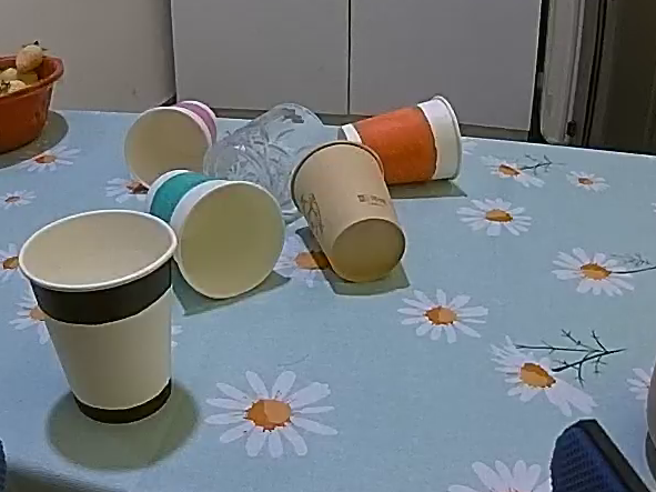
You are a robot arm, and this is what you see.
Is it the red bowl or the teal-sleeved cup at (229, 224) that's closer to the camera? Use a full sentence.
Answer: In the comparison between the red bowl and the teal-sleeved cup at (229, 224), the closer to the camera is the teal-sleeved cup.
How wide is the black-banded paper cup at (112, 355), for grasping purposes? Use a full sentence.
Answer: To fit around the black-banded paper cup at (112, 355), the fingers should spread 59 millimetres.
In three-dimensional space, how far apart are the orange cup at (414, 144) and the black-banded paper cup at (112, 355)? Use a full sentence.
Answer: Measured in 3D, the distance from the orange cup at (414, 144) to the black-banded paper cup at (112, 355) is 327 millimetres.
need distance the red bowl at (1, 124) to the teal-sleeved cup at (229, 224)
Use a full sentence.
Answer: The 3D distance between the red bowl at (1, 124) and the teal-sleeved cup at (229, 224) comes to 352 millimetres.
